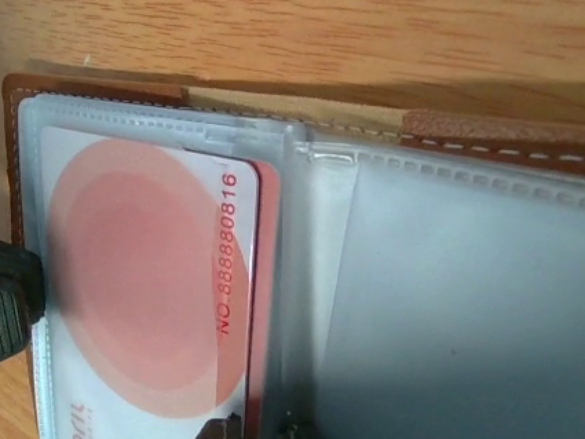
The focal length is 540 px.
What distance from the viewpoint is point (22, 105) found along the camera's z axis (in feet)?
0.369

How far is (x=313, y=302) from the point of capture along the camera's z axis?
8.2 centimetres

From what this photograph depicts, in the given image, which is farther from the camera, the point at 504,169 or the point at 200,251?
the point at 200,251

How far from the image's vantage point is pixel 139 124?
3.72 inches

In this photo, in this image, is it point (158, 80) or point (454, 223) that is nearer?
point (454, 223)

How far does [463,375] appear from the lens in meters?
0.071

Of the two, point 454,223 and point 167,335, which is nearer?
point 454,223

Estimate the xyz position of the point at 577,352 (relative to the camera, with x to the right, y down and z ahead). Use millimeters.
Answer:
(33, 15, 63)

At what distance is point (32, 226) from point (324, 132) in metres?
0.072

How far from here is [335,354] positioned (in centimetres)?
8.1

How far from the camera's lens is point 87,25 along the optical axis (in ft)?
0.364

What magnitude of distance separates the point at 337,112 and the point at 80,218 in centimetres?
5.7

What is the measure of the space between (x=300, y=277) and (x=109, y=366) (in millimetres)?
51

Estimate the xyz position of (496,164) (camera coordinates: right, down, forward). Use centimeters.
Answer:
(2.4, -0.6, 6.7)

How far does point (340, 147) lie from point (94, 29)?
0.064 meters

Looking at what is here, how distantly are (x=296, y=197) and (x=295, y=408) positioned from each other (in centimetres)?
3.5

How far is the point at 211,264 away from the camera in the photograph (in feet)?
0.285

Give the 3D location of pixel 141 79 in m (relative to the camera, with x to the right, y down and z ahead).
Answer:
(-0.029, -0.027, 0.104)

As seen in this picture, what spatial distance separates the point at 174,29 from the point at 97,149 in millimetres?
26

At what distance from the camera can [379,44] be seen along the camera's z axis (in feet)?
0.249

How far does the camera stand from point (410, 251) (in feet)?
0.237
